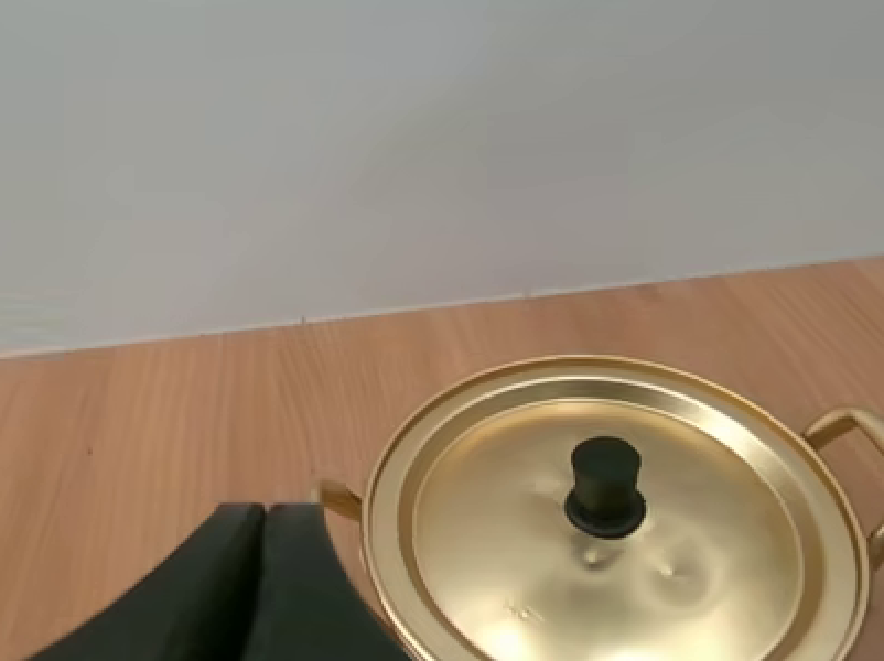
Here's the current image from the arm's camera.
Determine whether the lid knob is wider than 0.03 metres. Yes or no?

No

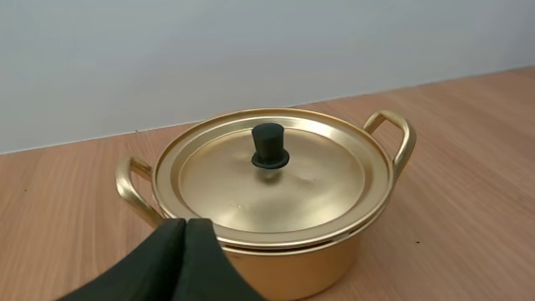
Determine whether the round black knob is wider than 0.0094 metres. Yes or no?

Yes

